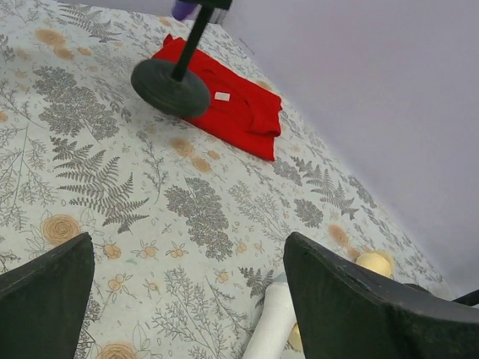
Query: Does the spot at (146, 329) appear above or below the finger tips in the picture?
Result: Below.
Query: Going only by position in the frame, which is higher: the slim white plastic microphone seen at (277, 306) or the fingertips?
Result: The fingertips.
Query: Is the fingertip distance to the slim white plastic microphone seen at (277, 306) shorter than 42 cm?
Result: Yes.
